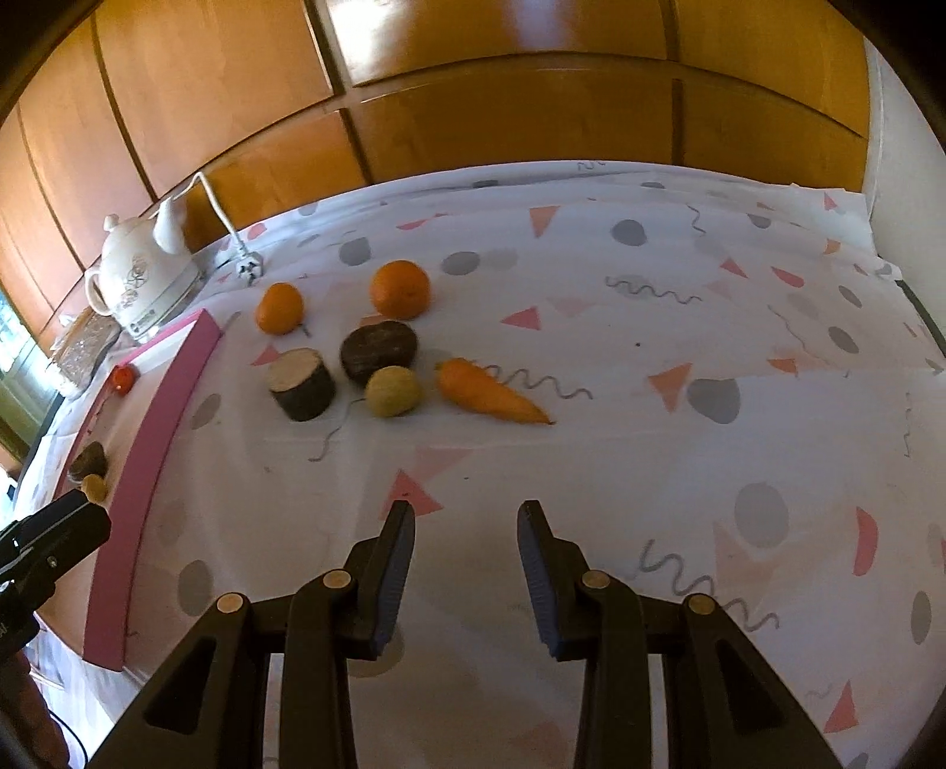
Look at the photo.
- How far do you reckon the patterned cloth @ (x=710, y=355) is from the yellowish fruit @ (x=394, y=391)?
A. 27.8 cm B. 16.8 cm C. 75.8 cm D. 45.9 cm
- B
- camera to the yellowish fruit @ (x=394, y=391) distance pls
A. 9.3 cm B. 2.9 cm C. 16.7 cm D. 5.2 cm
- C
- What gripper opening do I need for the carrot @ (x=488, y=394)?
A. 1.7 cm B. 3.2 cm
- A
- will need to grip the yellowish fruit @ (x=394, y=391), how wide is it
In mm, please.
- 27 mm.
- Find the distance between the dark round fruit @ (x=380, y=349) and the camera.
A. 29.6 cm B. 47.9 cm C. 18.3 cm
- C
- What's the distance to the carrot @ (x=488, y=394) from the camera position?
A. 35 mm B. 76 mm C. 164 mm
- C
